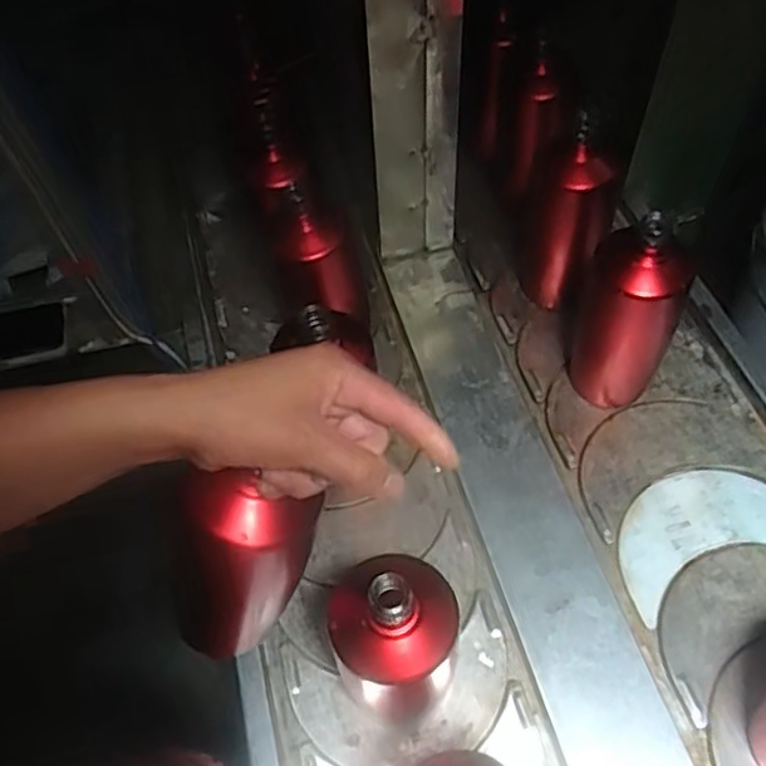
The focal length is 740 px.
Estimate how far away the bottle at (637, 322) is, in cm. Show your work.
Edge pixels: (661, 213), (596, 407)
Physical size ≈ 18.1 cm
Size in the image = √((661 − 596)² + (407 − 213)²) = 205 px
Distance = focal length × physical size ÷ size in the image = 740 × 18.1 ÷ 205 = 65.3 cm
